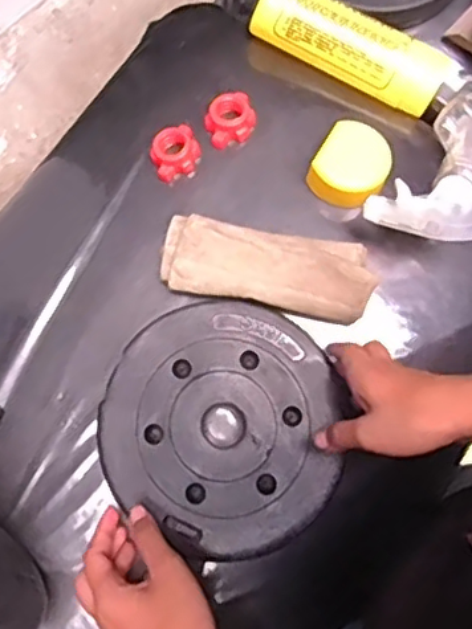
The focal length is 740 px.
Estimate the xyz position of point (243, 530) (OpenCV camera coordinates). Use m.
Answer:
(0.005, 0.151, 0.551)

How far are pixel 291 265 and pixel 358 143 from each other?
12.2 cm

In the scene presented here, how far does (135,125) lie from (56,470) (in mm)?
300

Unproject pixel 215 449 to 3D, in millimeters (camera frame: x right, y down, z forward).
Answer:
(-15, 97, 559)

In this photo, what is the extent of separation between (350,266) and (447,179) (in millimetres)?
101

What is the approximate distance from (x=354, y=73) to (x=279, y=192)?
0.438ft

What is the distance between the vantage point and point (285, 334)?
1.867 feet

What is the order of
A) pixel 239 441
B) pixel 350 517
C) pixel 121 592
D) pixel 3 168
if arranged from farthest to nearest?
1. pixel 3 168
2. pixel 350 517
3. pixel 239 441
4. pixel 121 592

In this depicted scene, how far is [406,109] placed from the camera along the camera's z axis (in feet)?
2.15

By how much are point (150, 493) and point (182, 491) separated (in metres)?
0.02

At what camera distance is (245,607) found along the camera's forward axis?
599 millimetres

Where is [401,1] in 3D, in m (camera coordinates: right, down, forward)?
(0.154, -0.290, 0.661)

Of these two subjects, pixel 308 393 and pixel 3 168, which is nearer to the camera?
pixel 308 393

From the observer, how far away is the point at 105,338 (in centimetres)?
61.0

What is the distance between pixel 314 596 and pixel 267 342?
20.5 centimetres

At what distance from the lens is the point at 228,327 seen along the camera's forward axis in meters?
0.57

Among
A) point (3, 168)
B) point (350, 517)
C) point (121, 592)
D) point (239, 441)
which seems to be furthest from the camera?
point (3, 168)

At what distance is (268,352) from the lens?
22.32 inches

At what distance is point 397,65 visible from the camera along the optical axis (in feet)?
2.09

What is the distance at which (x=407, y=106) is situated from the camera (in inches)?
25.68

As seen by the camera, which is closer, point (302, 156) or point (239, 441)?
point (239, 441)

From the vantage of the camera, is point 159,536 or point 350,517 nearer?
point 159,536

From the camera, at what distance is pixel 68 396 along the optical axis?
59.7 cm
